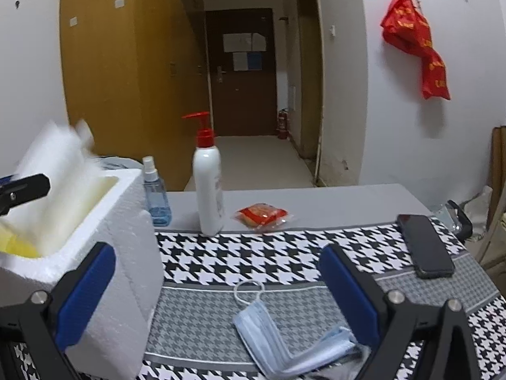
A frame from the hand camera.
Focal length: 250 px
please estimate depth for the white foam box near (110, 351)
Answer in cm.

14.4 centimeters

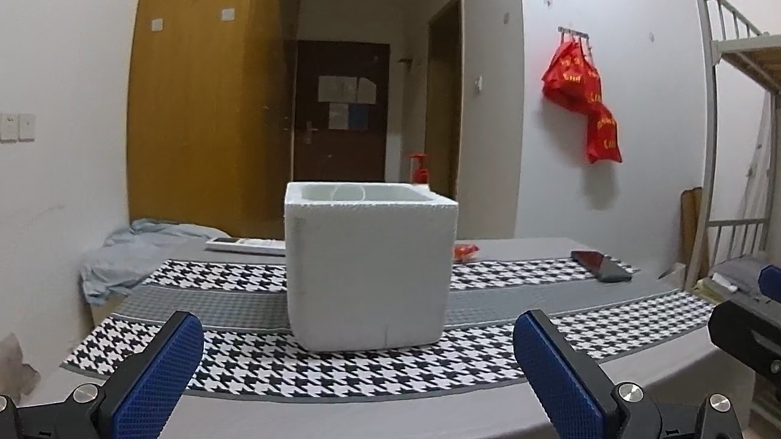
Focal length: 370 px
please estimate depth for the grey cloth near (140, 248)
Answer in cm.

133.1 centimeters

